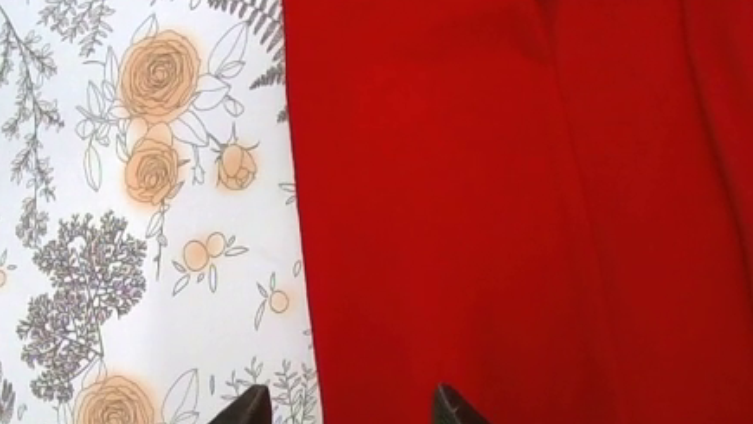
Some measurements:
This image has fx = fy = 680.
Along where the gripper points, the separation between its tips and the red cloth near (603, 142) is 107 millimeters.
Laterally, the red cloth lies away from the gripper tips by 83 millimeters right.
